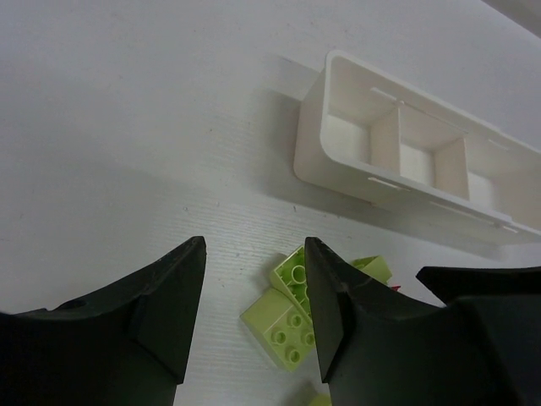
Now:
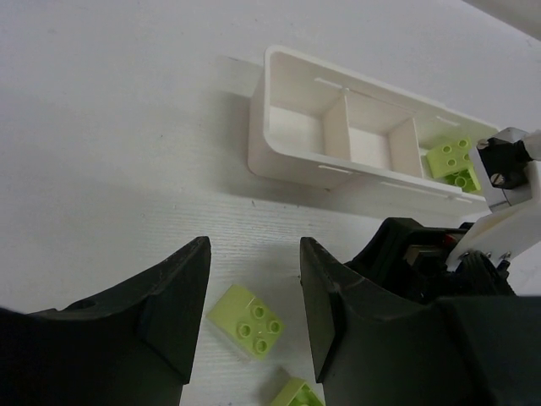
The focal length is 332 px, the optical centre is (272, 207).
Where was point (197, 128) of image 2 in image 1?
[246, 126]
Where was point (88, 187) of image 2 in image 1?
[135, 174]
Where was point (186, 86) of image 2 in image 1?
[239, 83]
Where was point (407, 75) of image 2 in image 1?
[456, 94]
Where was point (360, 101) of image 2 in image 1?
[413, 115]
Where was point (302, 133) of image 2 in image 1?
[348, 142]
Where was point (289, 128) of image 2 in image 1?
[336, 135]
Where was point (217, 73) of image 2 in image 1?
[270, 72]
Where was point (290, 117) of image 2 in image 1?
[338, 125]
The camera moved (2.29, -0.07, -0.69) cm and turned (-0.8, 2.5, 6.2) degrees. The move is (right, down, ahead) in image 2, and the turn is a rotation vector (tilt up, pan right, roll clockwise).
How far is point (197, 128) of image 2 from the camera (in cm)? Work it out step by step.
Same point in image 1: (246, 126)
Lens distortion: small
With the camera's turn undone = (246, 126) rotated by (0.8, -2.5, -6.2) degrees = (222, 125)
Disparity in x = 222 − 197 = 25 px
Pixels from centre = 222 − 272 = -50 px
Depth = (focal length × move right − pixels from centre × move ahead) ÷ disparity = (332 × 2.29 − (-50) × (-0.69)) ÷ 25 = (760.28 − 34.5) ÷ 25 = 725.78 ÷ 25 = 29.0 cm
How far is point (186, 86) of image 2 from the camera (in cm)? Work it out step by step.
Same point in image 1: (239, 83)
Lens distortion: small
With the camera's turn undone = (239, 83) rotated by (0.8, -2.5, -6.2) degrees = (210, 82)
Disparity in x = 210 − 186 = 24 px
Pixels from centre = 210 − 272 = -62 px
Depth = (focal length × move right − pixels from centre × move ahead) ÷ disparity = (332 × 2.29 − (-62) × (-0.69)) ÷ 24 = (760.28 − 42.78) ÷ 24 = 717.5 ÷ 24 = 29.9 cm
